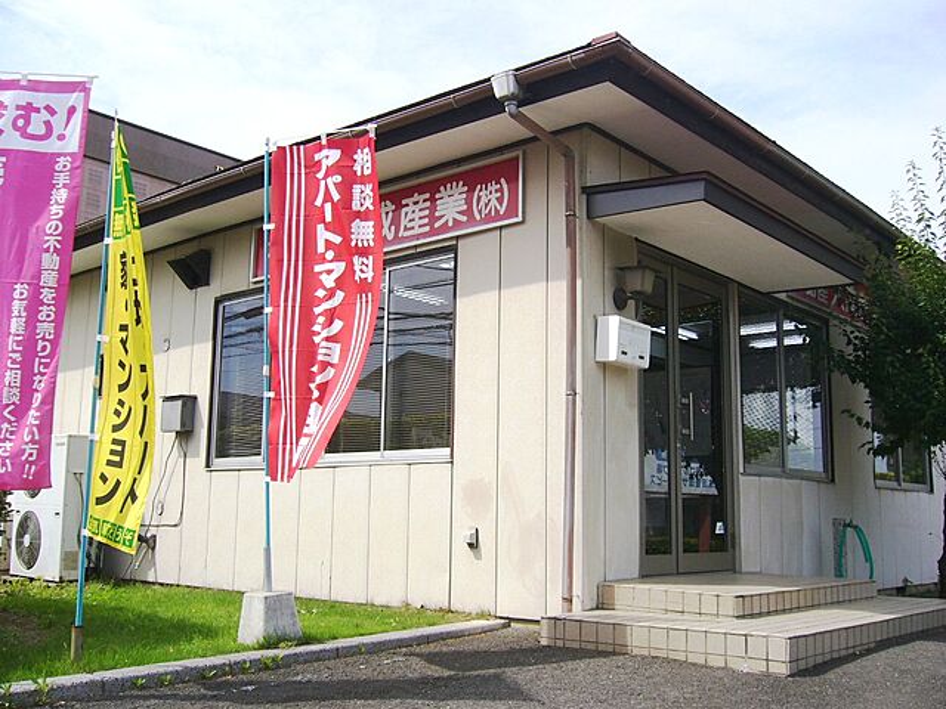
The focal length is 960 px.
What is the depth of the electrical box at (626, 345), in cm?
584.8
